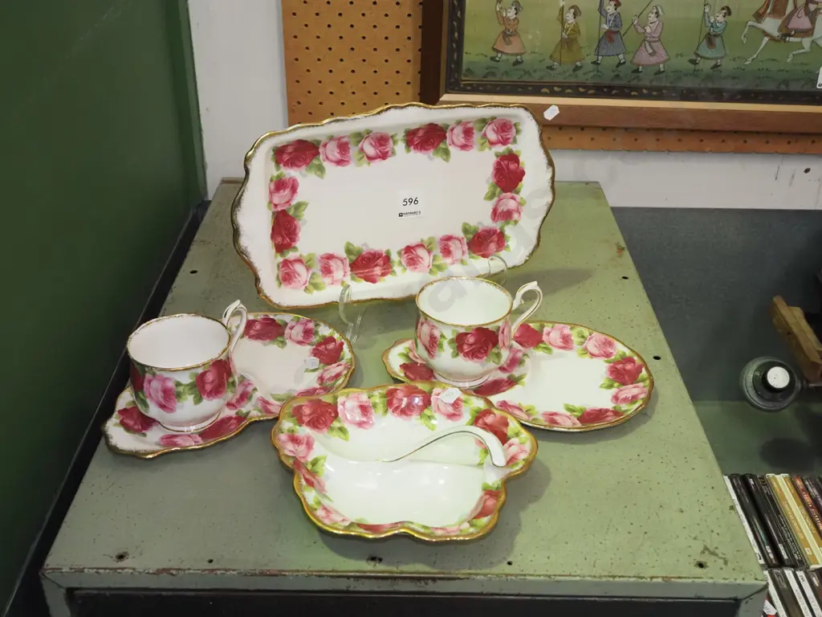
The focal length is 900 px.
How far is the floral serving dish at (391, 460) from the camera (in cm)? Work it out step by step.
Edges: (271, 442), (537, 442)
True span ≈ 18.5 cm
Apparent span = 537 - 271 = 266 px
Depth = focal length · true span / apparent span = 900 · 18.5 / 266 = 62.6 cm
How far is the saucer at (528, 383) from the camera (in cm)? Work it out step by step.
Edges: (392, 376), (653, 376)
True span ≈ 21.8 cm
Apparent span = 653 - 392 = 261 px
Depth = focal length · true span / apparent span = 900 · 21.8 / 261 = 75.2 cm
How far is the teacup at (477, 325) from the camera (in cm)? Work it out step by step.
Edges: (415, 303), (541, 303)
True span ≈ 10.4 cm
Apparent span = 541 - 415 = 126 px
Depth = focal length · true span / apparent span = 900 · 10.4 / 126 = 74.3 cm
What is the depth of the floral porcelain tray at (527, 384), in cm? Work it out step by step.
Edges: (389, 374), (652, 374)
True span ≈ 22.0 cm
Apparent span = 652 - 389 = 263 px
Depth = focal length · true span / apparent span = 900 · 22.0 / 263 = 75.3 cm
